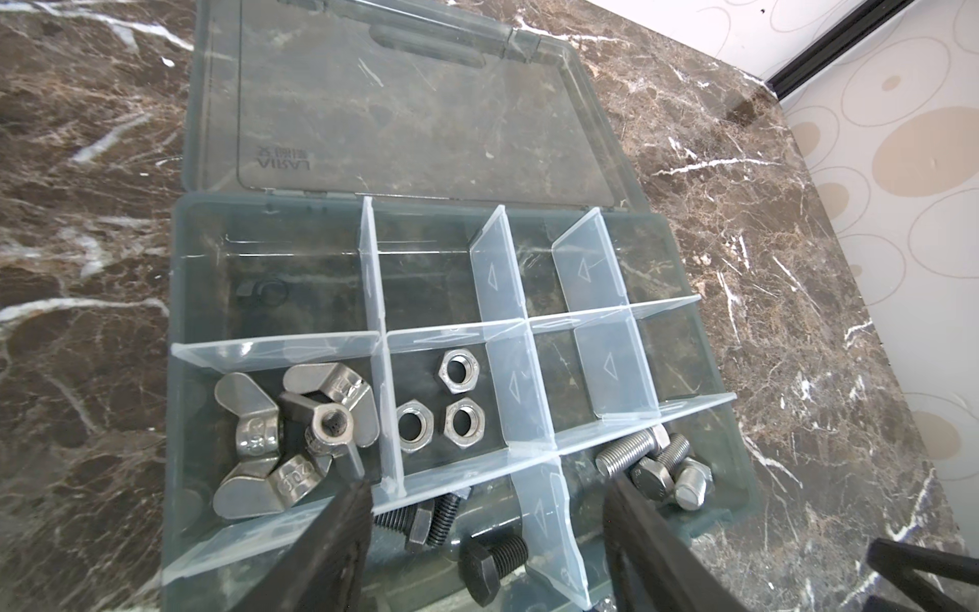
Reading the picture as a north-up map, is the lid further south than the silver nut at (470, 436)?
(A) no (B) yes
-> A
Were the photo printed and hung upside down on a wall, which of the lid or the silver nut at (470, 436) would be seen nearer the ceiling?
(A) the silver nut (B) the lid
-> A
